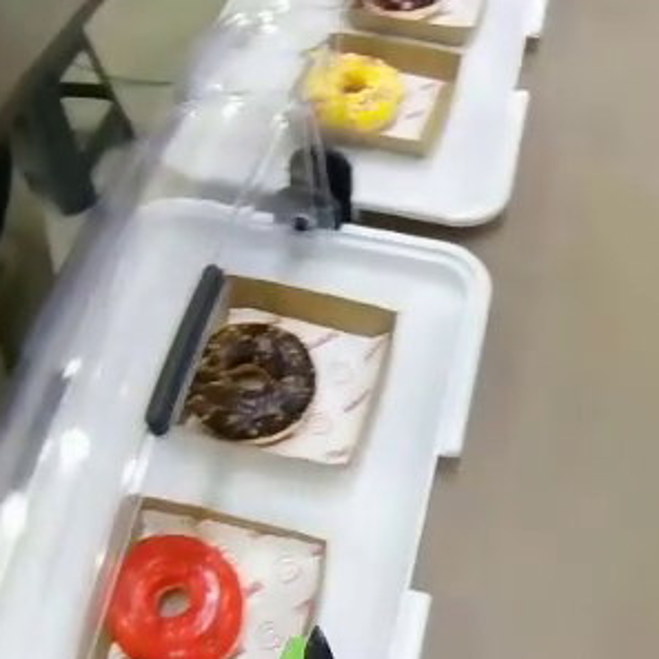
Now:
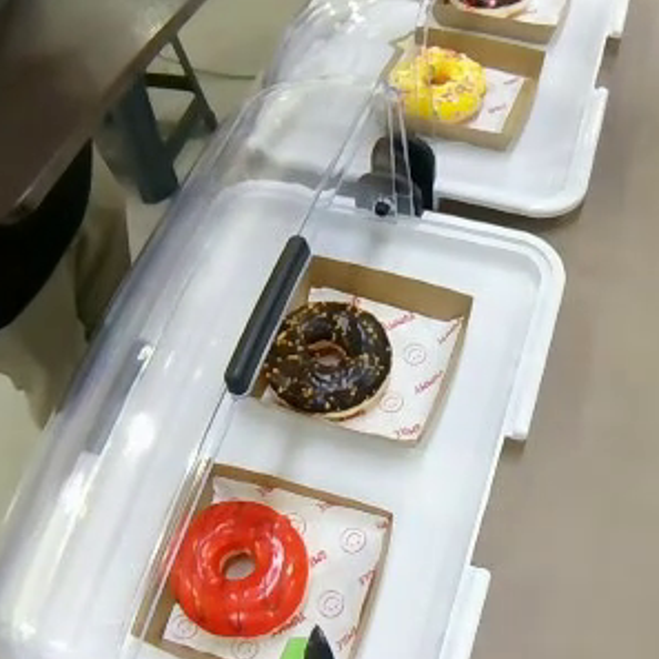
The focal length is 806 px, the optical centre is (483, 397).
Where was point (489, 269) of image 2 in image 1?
[412, 282]
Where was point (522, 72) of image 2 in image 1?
[439, 76]
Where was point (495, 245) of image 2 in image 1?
[417, 256]
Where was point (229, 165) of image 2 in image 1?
[144, 183]
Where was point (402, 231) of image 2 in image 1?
[322, 246]
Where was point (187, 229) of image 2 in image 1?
[104, 252]
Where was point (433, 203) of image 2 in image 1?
[353, 215]
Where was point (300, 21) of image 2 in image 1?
[213, 30]
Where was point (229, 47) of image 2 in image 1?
[146, 54]
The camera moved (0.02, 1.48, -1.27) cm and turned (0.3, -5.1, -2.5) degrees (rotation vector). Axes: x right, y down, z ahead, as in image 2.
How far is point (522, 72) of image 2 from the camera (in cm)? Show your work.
In image 1: (439, 76)
Lens distortion: too large to triangulate
Estimated depth ≈ 76.3 cm
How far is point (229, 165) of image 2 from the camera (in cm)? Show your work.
In image 1: (144, 183)
Lens distortion: too large to triangulate
Estimated depth ≈ 47.7 cm
